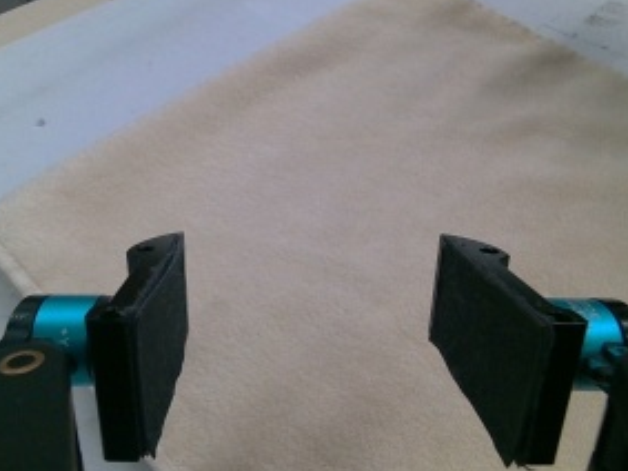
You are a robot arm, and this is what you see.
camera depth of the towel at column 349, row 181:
27 cm.
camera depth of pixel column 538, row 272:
24 cm.
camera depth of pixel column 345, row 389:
19 cm.
